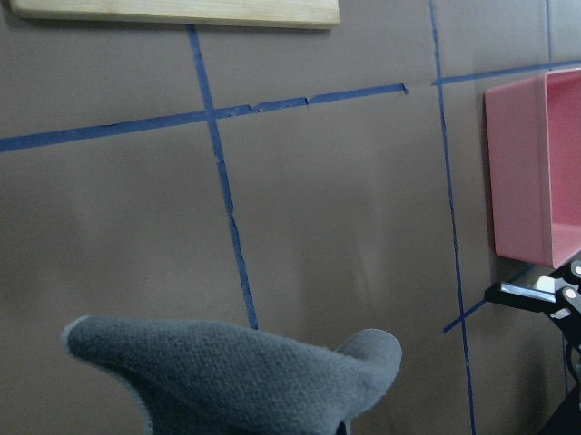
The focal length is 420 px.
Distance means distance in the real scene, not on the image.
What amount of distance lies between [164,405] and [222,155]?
0.31 metres

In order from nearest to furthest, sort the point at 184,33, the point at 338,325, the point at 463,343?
1. the point at 184,33
2. the point at 338,325
3. the point at 463,343

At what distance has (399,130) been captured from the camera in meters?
0.59

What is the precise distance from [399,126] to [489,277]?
363 mm

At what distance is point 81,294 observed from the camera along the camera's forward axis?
0.36 metres

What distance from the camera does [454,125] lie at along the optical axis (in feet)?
2.21

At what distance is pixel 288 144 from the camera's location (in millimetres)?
479

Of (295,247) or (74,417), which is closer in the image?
(74,417)

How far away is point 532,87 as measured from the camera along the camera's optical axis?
2.138ft

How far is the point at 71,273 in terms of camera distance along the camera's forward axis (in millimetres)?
351

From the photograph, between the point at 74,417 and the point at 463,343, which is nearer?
the point at 74,417

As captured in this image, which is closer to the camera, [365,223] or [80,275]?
[80,275]

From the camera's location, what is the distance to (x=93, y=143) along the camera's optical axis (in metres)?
0.35

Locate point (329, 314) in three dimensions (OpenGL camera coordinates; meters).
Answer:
(0.049, -0.119, -0.533)

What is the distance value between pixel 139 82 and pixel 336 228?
281 mm

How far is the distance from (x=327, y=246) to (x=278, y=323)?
113 mm

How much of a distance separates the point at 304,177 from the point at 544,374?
815 mm

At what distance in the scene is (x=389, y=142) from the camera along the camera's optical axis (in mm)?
582

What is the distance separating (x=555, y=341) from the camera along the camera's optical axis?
3.177 ft

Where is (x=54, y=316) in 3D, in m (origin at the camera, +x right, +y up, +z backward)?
(-0.194, -0.080, -0.346)

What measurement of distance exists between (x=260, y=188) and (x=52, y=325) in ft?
0.77

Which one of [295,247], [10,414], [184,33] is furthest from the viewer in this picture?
[295,247]

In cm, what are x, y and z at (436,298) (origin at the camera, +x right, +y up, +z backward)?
(23.1, -12.6, -67.2)
